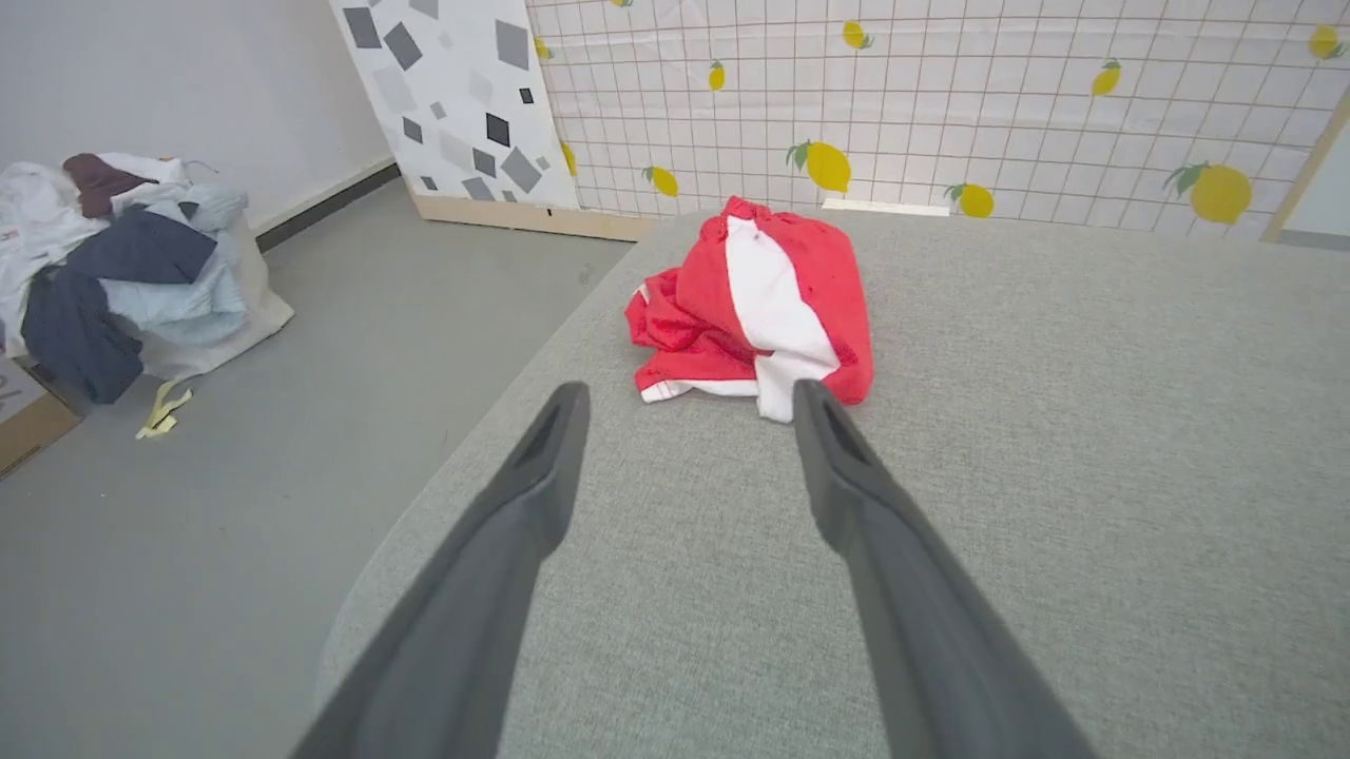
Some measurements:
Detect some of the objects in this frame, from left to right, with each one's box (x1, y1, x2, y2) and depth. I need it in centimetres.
yellow strap: [136, 381, 192, 440]; 99.4 cm
red and white cloth: [625, 197, 873, 423]; 29.0 cm

